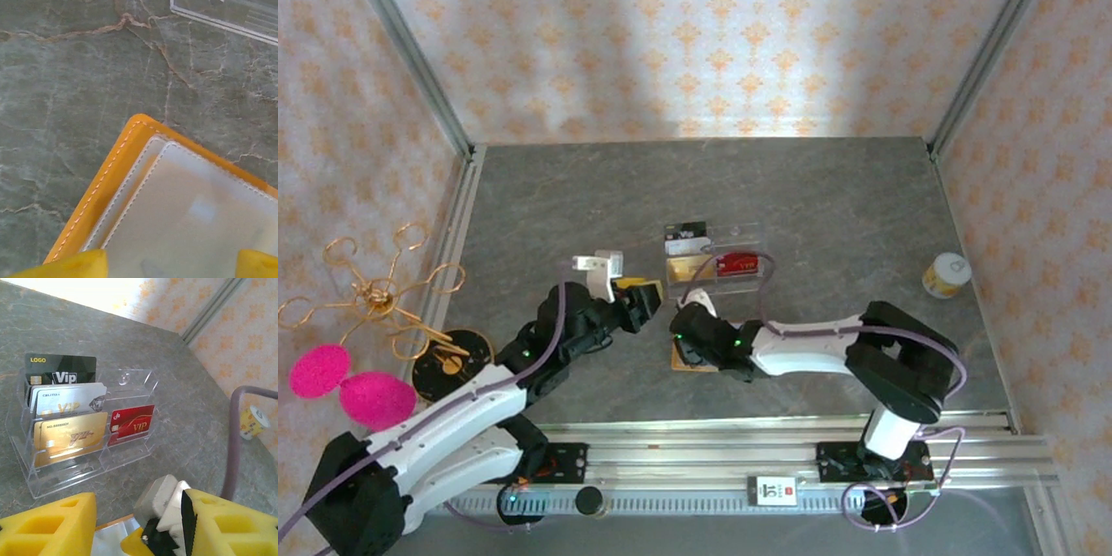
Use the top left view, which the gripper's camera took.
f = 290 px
1. How far in the gripper's pointing direction does the card holder near (191,231) lie beyond the fingertips? Round it. Write numbers in words.
two centimetres
